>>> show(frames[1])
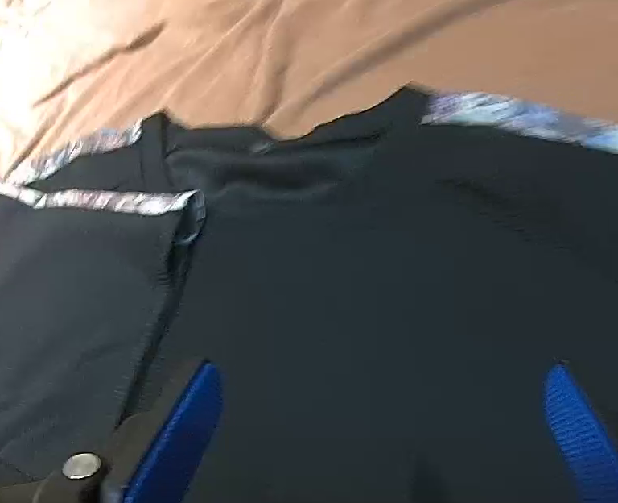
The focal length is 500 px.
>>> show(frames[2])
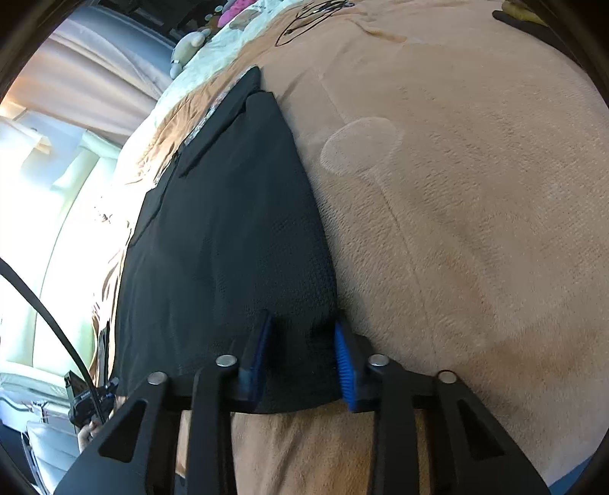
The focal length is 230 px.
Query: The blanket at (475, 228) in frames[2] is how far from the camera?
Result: Roughly 9.7 centimetres.
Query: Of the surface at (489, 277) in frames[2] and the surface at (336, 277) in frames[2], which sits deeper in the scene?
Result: It's the surface at (336, 277) in frames[2].
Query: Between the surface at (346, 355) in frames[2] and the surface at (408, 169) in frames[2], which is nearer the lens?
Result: Pretty sure it's the surface at (346, 355) in frames[2].
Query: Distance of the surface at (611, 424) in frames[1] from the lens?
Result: Somewhere near 7.5 centimetres.
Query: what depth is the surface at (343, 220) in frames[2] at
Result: 14.3 centimetres, roughly.
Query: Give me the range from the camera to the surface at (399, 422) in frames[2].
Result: The camera is 5.2 centimetres from the surface at (399, 422) in frames[2].
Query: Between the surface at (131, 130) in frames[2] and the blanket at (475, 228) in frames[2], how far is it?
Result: It comes to 186.9 centimetres.
